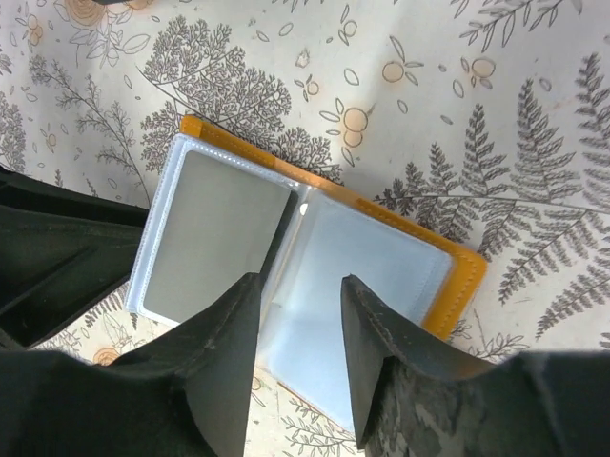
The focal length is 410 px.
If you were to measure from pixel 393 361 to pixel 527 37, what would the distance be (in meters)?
0.134

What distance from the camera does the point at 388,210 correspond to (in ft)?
0.578

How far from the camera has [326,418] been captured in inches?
8.07

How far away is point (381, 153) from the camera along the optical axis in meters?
0.175

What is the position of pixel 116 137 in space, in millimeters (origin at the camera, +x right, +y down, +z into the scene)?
(-109, -53, 238)

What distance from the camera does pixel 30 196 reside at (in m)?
0.196

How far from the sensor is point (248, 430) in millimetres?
228

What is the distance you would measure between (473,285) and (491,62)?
8.5cm

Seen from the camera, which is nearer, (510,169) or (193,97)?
(510,169)

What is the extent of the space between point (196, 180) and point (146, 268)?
0.050 meters

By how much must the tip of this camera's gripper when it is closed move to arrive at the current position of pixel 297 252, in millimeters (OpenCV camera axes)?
(-1, -9, 36)

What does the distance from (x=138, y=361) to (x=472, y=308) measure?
138mm

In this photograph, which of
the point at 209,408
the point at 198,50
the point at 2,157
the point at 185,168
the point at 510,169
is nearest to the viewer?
the point at 209,408

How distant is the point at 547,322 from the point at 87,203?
215mm

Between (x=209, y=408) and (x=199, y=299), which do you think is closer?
(x=209, y=408)

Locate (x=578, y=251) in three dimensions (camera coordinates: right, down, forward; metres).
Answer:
(0.099, 0.009, 0.149)

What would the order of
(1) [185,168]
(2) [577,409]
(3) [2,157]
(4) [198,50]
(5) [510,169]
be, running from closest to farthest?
(2) [577,409] < (5) [510,169] < (1) [185,168] < (4) [198,50] < (3) [2,157]

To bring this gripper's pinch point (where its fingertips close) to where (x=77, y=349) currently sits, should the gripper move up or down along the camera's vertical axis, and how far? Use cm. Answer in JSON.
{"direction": "down", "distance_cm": 6.5}

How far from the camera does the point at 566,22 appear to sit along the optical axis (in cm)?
14.1

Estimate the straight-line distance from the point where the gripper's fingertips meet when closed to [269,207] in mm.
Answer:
48

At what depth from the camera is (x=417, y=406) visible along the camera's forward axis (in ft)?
0.178

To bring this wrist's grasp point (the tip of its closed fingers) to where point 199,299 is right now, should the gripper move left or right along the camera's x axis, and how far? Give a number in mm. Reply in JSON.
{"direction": "left", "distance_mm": 49}

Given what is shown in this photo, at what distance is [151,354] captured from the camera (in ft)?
0.247

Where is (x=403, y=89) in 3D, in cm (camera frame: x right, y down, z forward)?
(4.0, -5.6, 16.7)

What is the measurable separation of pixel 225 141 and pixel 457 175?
0.110 m

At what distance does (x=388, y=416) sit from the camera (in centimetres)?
7.1
